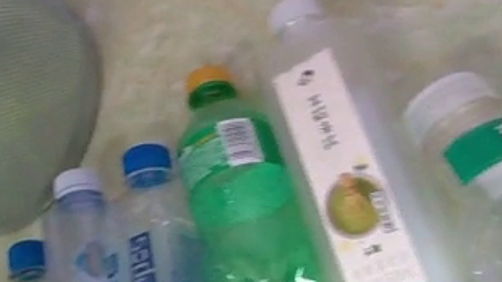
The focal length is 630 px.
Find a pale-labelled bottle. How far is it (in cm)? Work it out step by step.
Position in the image: (345, 192)
Edge pixels: (306, 207), (418, 165)
Size in the image = √((418 − 306)² + (207 − 165)²) = 120 px
Real size ≈ 5.3 cm
Distance = focal length × real size / size in the image = 630 × 5.3 / 120 = 27.8 cm
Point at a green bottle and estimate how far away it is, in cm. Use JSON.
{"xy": [250, 214], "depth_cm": 31.6}
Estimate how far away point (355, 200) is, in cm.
28.0
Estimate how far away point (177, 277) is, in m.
0.342
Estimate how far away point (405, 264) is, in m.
0.258
